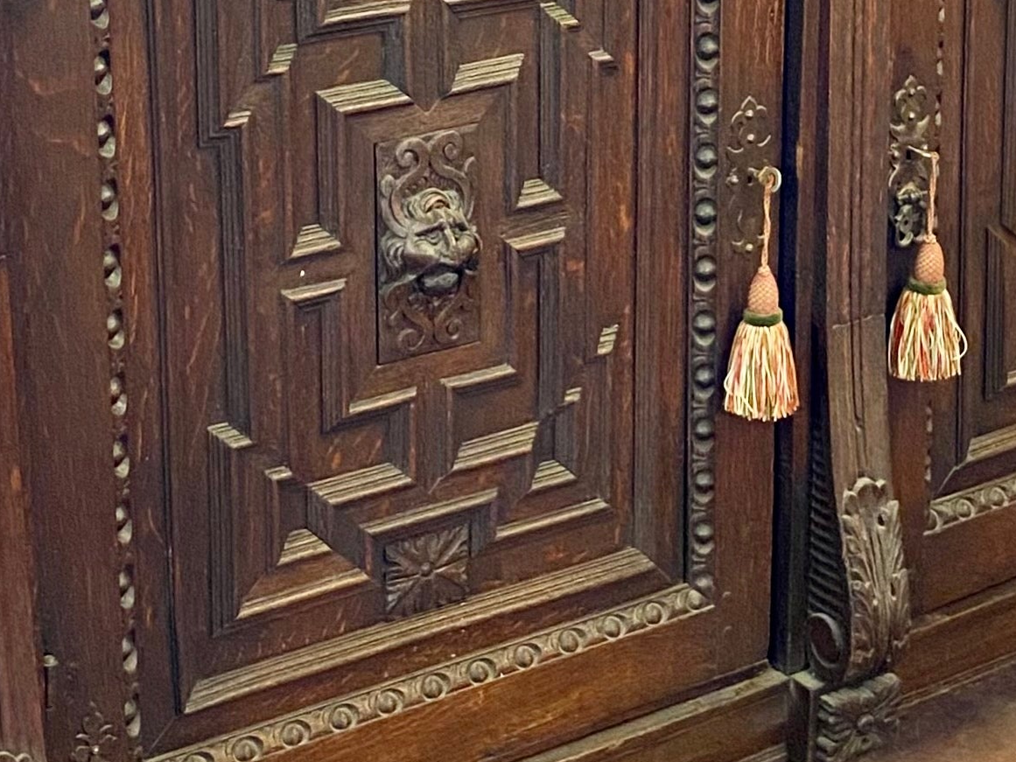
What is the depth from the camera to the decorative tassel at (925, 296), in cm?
202.1
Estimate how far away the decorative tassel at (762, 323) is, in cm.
195.0
